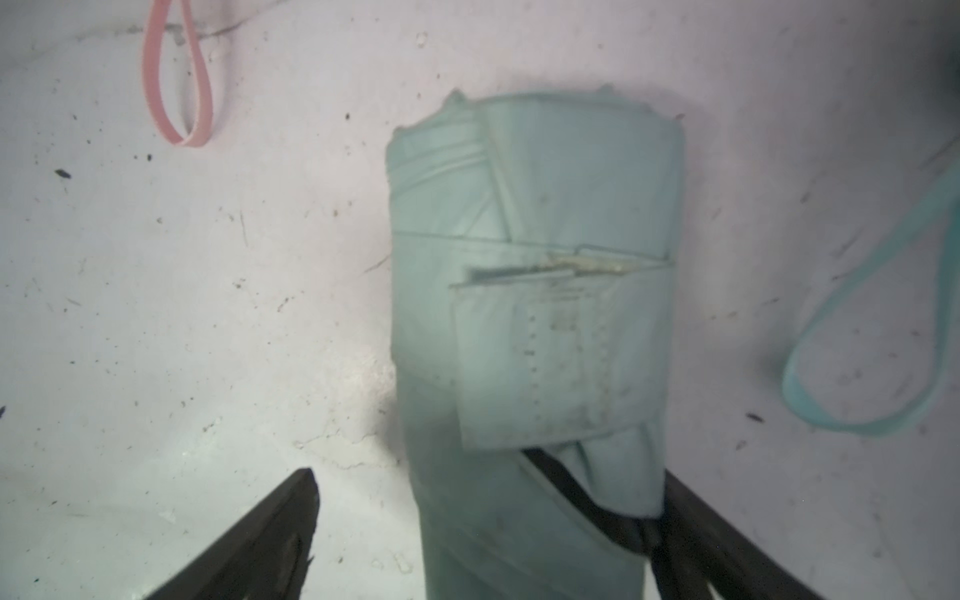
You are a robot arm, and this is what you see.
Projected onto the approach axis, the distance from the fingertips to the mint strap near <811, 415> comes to 0.7 centimetres.
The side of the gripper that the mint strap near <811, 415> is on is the right.
